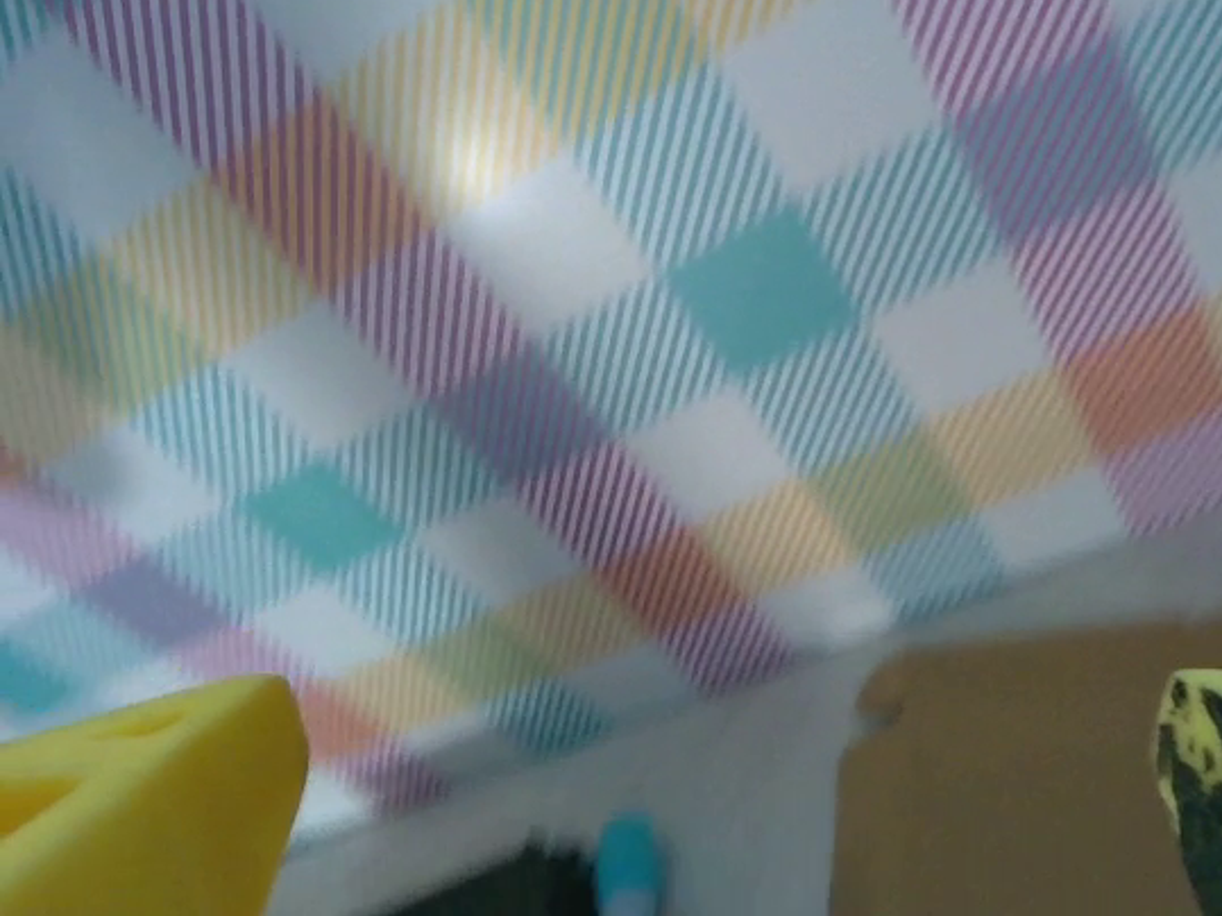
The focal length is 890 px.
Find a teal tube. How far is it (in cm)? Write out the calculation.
Pixel: (629, 858)
Opposite edges: (597, 869), (667, 869)
Size in pixels = 667 - 597 = 70 px
Real size: about 4.8 cm
Depth = focal length * real size / size in pixels = 890 * 4.8 / 70 = 61.0 cm
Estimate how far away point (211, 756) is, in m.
0.078
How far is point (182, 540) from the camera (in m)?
0.626
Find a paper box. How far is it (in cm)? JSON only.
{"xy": [1066, 790], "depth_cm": 51.7}
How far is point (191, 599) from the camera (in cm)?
66.3
